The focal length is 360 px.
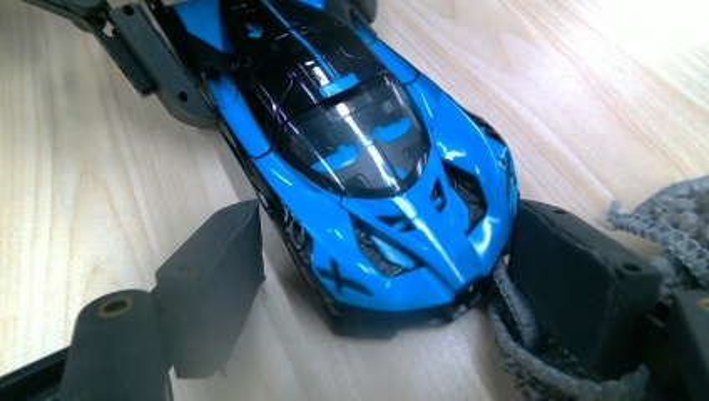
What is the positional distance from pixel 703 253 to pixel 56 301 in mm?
168

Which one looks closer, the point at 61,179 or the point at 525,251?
the point at 525,251

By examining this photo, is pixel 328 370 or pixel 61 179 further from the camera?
pixel 61 179

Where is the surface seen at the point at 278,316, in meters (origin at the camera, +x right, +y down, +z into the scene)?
(-0.021, 0.033, 0.103)

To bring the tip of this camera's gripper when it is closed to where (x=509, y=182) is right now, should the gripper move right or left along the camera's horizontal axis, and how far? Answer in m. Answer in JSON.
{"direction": "right", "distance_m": 0.029}

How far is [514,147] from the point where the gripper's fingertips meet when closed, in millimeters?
59

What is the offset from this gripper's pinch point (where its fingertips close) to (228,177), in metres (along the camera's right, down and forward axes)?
(-0.053, -0.014, 0.015)

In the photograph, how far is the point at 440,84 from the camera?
14.8 centimetres

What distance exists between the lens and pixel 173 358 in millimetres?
63

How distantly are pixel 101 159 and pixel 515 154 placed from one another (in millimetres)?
151

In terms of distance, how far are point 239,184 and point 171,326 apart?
2.76 inches

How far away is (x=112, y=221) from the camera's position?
0.391 ft

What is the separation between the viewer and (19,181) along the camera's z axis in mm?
128

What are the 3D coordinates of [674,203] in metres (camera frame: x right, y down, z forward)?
(0.082, 0.001, 0.092)

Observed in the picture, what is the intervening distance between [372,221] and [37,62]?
174 millimetres

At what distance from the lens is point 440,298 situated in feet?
0.30

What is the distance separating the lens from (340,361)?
0.319 ft

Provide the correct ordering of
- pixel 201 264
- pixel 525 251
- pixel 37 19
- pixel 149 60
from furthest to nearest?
pixel 37 19 → pixel 149 60 → pixel 525 251 → pixel 201 264

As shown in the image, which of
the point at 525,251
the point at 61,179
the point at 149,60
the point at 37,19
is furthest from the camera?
the point at 37,19

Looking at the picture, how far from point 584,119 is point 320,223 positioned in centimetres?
11.5

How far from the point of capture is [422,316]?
0.09m

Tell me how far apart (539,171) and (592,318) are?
7.3 cm

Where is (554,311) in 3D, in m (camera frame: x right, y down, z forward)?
(0.041, 0.023, 0.075)

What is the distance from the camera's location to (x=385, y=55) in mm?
106

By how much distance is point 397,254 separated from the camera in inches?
3.30

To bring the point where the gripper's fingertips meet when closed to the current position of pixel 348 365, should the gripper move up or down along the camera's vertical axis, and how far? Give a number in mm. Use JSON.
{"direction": "down", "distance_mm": 38}

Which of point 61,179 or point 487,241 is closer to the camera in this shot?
point 487,241
